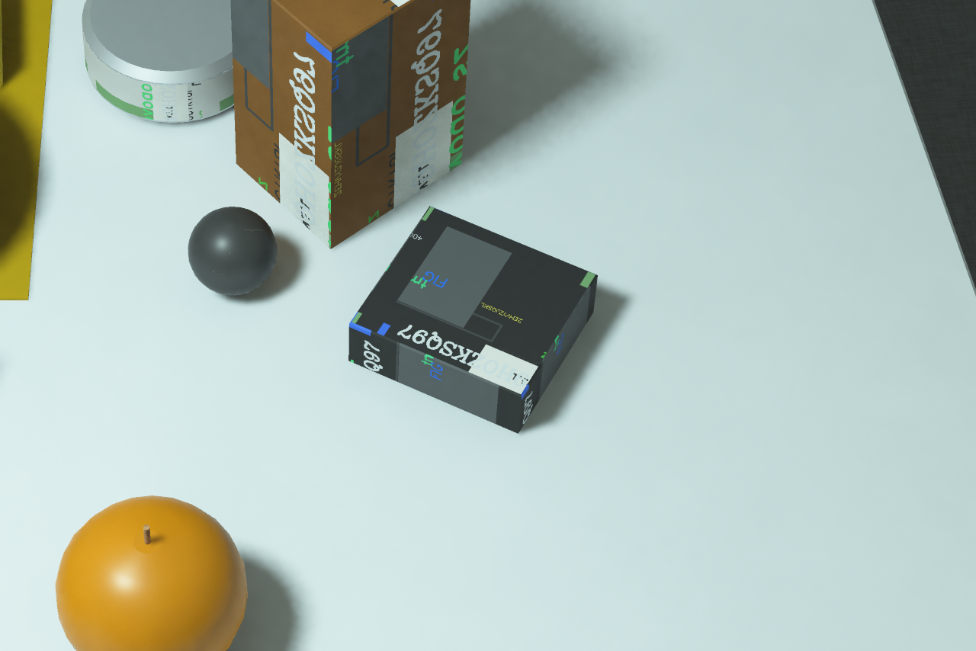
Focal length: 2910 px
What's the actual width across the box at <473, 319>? around 0.09 meters
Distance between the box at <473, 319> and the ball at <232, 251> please around 0.11 meters
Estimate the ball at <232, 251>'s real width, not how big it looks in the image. around 0.04 meters
